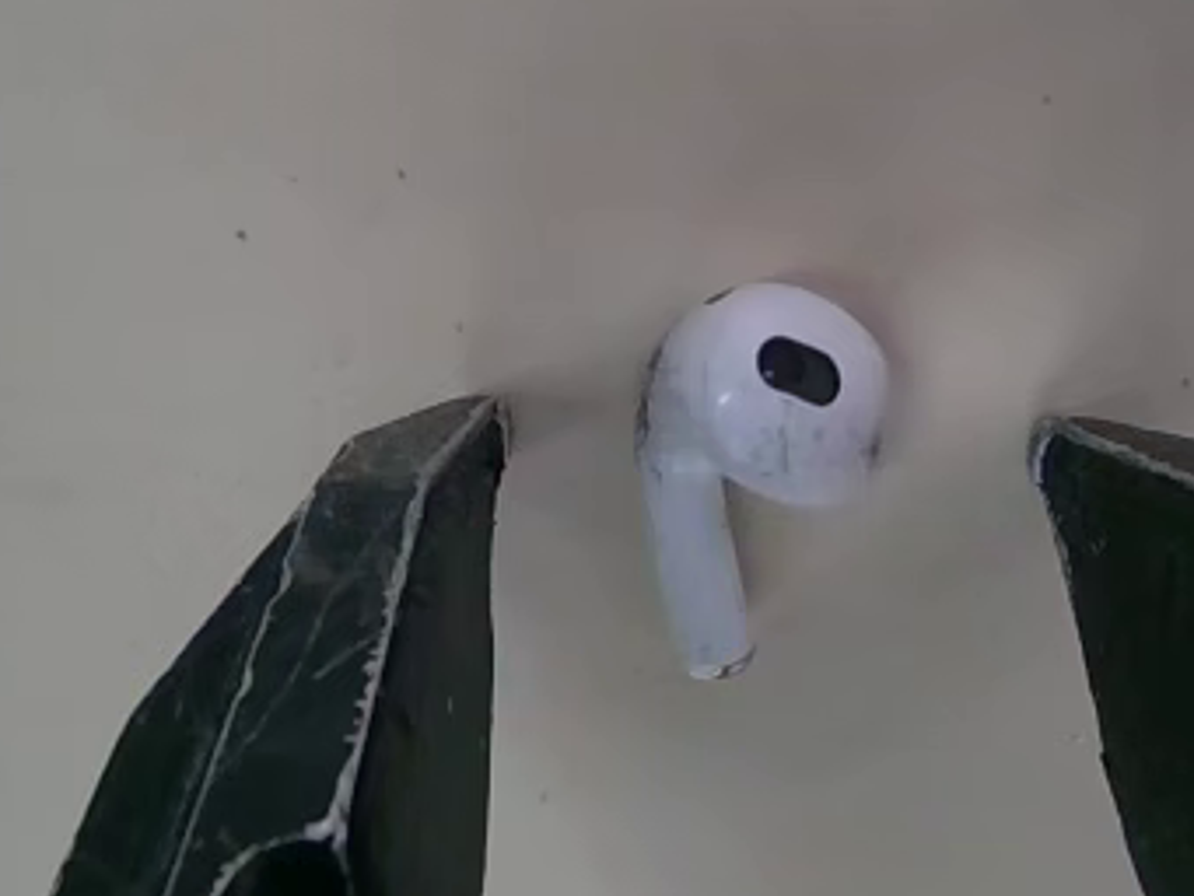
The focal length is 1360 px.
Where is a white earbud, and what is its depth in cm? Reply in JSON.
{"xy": [761, 390], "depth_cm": 9.3}
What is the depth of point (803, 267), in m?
0.10
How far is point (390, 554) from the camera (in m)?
0.07
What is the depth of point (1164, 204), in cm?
10.2
